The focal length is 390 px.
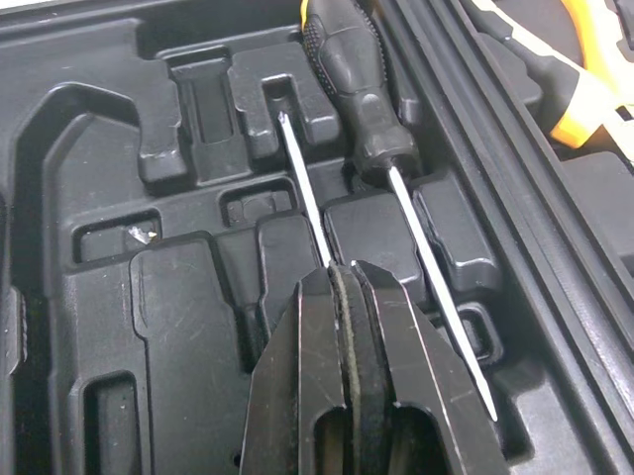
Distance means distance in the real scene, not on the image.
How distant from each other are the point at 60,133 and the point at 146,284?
0.229ft

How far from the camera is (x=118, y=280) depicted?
0.108 metres

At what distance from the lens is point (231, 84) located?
0.133m

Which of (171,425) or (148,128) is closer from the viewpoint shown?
(171,425)

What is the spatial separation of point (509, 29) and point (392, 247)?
0.090m

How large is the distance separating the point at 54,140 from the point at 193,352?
0.092 metres

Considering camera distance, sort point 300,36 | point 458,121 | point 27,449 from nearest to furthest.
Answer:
point 27,449 → point 458,121 → point 300,36

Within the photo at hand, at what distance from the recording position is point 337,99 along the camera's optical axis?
0.128m

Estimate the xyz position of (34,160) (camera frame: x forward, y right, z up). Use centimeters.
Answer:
(12.5, -9.1, 2.4)

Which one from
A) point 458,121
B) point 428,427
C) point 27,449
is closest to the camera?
point 428,427

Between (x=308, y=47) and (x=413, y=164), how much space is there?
0.058m

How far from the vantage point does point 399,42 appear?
129 millimetres

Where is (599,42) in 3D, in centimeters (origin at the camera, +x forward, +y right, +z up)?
(13.2, 9.7, 6.6)

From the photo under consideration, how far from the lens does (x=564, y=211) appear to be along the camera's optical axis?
0.101 meters

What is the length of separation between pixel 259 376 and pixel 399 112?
0.314 ft

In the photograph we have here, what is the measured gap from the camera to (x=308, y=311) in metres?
0.073

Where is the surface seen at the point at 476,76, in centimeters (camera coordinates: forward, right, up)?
(11.9, 4.9, 4.9)

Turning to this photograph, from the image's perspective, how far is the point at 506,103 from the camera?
11.5 cm

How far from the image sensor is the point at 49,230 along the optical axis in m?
0.119

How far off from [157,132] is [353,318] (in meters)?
0.093

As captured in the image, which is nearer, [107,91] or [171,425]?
[171,425]

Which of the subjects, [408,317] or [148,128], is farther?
[148,128]

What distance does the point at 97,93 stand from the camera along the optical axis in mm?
133
